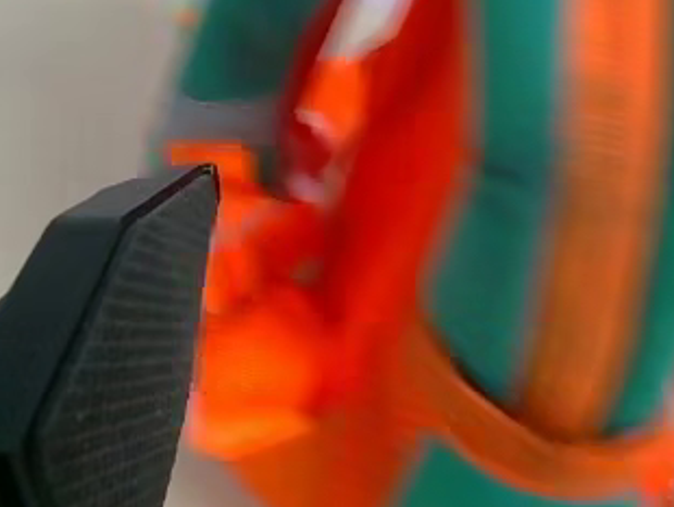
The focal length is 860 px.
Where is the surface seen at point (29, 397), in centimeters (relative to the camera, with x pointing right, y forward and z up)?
(-2.1, 6.3, -1.0)

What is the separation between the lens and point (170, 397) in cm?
8.9

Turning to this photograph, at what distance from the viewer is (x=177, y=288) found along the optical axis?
91mm

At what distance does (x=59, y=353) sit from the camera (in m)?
0.066

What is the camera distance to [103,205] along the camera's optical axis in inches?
3.32

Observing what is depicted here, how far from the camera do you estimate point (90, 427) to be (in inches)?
2.71

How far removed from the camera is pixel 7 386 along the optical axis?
0.064 meters

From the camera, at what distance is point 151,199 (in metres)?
0.085

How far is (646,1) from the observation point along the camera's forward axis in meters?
0.113

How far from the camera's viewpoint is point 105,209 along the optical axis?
82 mm

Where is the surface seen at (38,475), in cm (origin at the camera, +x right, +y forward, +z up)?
(-2.0, 6.2, -1.5)
